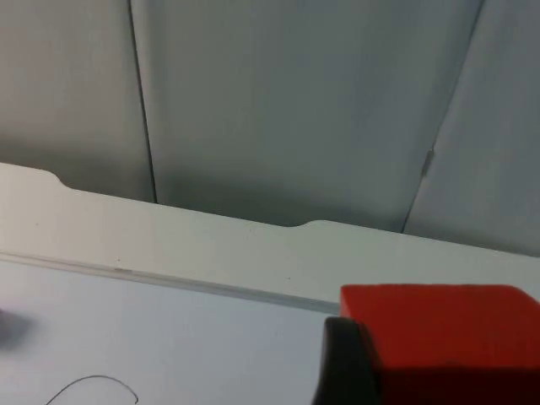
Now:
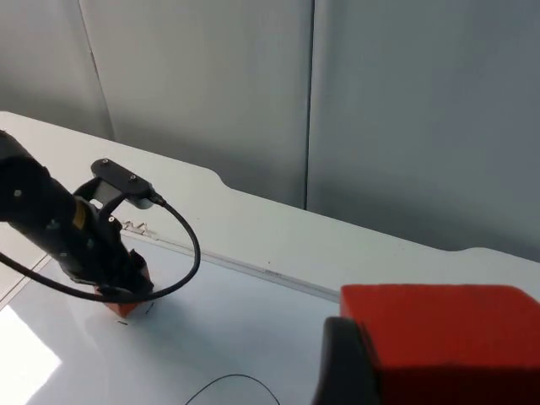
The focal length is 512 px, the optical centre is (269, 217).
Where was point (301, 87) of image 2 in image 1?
[131, 80]
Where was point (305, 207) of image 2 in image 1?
[155, 199]
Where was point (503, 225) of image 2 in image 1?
[334, 197]
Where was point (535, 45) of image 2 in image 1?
[337, 32]
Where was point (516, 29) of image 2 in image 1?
[319, 19]
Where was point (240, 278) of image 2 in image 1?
[88, 281]
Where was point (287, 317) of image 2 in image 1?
[141, 312]
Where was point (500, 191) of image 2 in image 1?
[328, 166]
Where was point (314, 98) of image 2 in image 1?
[146, 90]
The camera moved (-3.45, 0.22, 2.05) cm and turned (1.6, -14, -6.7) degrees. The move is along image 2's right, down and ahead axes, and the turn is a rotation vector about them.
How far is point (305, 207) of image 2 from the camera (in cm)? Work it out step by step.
In image 1: (155, 199)
Lens distortion: small
Corrected for the turn = (155, 199) rotated by (-1.6, 14, 6.7) degrees = (284, 208)
Disparity in x = 284 - 305 = -21 px
Pixels from centre = 284 - 269 = 15 px
Depth = (focal length × move right - pixels from centre × move ahead) / disparity = (512 × (-3.45) - 15 × 2.05) / (-21) = (-1766.4 - 30.75) / (-21) = -1797.15 / (-21) = 85.6 cm
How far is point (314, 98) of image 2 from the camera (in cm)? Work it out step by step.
In image 1: (146, 90)
Lens distortion: small
Corrected for the turn = (146, 90) rotated by (-1.6, 14, 6.7) degrees = (288, 102)
Disparity in x = 288 - 314 = -26 px
Pixels from centre = 288 - 269 = 19 px
Depth = (focal length × move right - pixels from centre × move ahead) / disparity = (512 × (-3.45) - 19 × 2.05) / (-26) = (-1766.4 - 38.95) / (-26) = -1805.35 / (-26) = 69.4 cm
